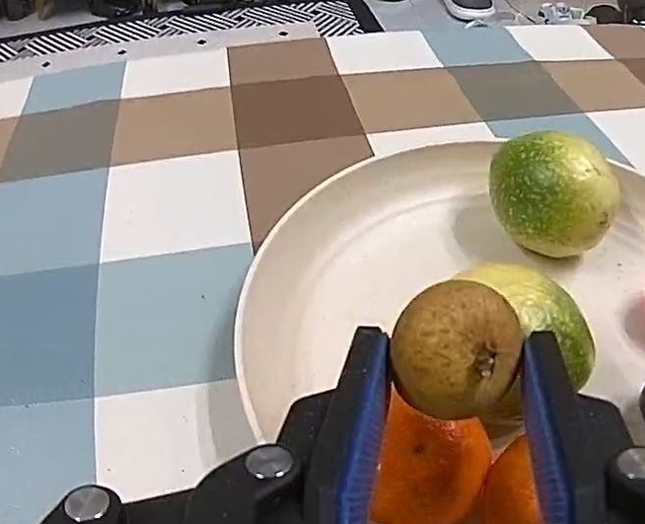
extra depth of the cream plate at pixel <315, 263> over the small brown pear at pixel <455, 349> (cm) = 11.4
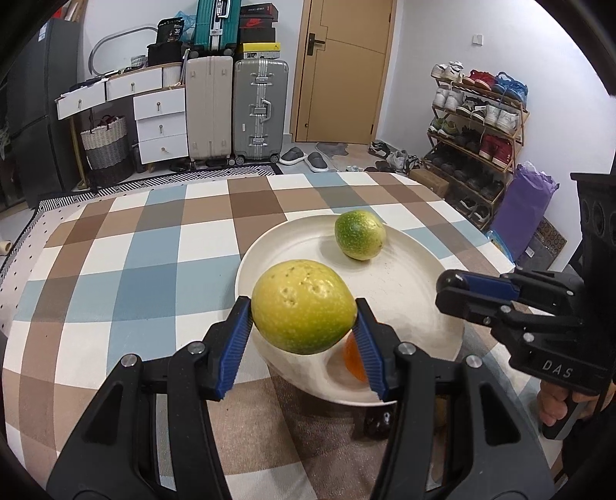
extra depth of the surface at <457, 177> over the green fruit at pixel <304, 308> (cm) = 116.5
